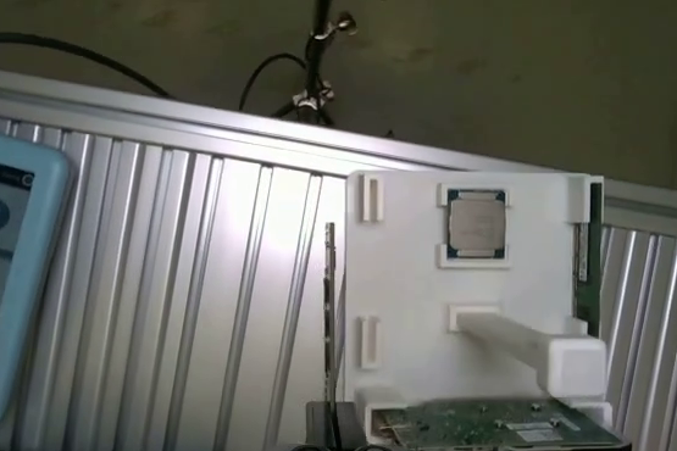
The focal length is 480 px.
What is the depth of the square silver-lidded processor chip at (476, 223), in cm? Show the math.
True size: about 5.1 cm
Endpoints: (476, 190), (476, 257)
Size in the image = 257 - 190 = 67 px
Depth = focal length * true size / size in the image = 480 * 5.1 / 67 = 36.5 cm
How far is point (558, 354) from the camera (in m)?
0.234
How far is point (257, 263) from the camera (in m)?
0.381
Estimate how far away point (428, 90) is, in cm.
124.8
